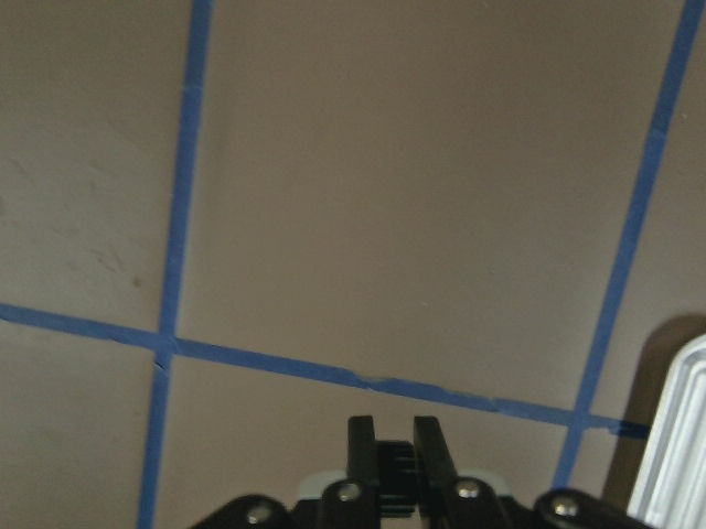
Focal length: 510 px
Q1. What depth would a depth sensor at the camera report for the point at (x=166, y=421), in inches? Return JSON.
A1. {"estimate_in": 11.7}

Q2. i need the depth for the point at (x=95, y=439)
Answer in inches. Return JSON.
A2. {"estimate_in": 11.8}

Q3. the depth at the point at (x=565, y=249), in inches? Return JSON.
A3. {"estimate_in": 11.0}

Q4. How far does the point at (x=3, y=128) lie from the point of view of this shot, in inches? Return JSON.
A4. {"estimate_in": 10.3}

